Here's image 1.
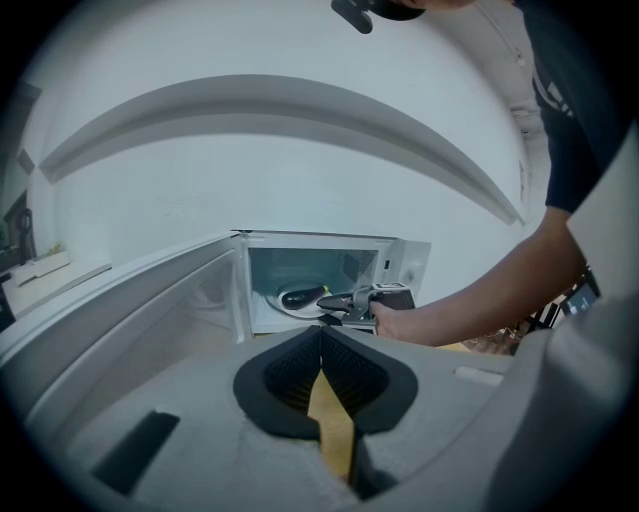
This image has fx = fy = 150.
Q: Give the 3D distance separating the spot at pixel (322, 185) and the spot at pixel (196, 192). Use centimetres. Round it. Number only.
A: 52
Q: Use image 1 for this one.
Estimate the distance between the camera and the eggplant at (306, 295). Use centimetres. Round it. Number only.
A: 37
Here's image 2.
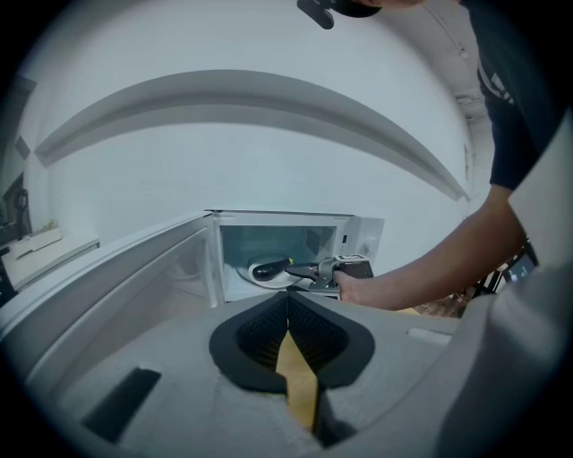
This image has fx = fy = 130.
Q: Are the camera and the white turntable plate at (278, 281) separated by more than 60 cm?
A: nope
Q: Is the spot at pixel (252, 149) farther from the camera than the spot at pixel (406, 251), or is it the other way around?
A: spot at pixel (406, 251)
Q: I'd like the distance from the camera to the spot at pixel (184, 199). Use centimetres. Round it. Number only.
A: 51
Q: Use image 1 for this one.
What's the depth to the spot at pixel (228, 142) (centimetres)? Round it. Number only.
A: 46
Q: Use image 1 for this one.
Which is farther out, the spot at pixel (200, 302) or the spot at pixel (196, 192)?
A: spot at pixel (196, 192)
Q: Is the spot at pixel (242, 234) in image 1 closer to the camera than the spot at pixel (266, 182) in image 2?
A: yep
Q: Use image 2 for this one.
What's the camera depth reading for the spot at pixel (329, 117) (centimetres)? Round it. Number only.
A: 58
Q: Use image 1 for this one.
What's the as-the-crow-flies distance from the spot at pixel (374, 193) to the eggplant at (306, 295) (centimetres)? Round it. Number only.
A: 56
